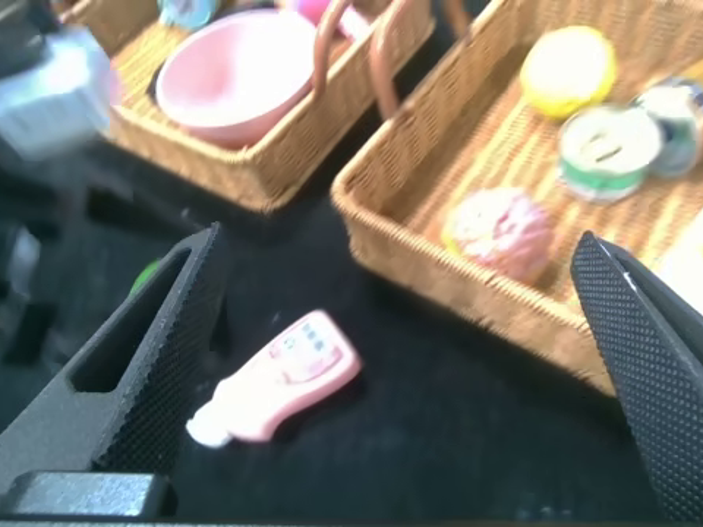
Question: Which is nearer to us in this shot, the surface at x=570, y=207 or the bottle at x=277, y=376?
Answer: The bottle at x=277, y=376

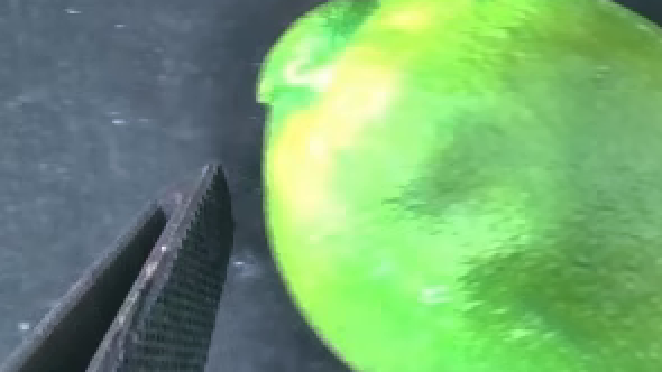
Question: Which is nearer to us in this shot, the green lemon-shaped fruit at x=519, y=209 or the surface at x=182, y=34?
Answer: The green lemon-shaped fruit at x=519, y=209

